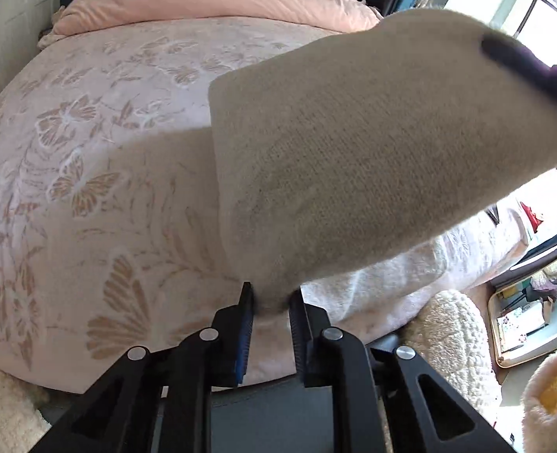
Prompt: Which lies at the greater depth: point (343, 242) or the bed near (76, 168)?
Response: Looks like the bed near (76, 168).

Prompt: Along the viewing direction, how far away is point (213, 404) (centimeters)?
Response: 17.7 cm.

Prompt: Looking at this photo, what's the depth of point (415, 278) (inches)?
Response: Roughly 8.9 in from the viewpoint.

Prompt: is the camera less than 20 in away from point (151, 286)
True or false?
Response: true

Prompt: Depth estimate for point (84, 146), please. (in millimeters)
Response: Roughly 232 mm from the viewpoint.

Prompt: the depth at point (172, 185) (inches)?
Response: Around 9.5 in.

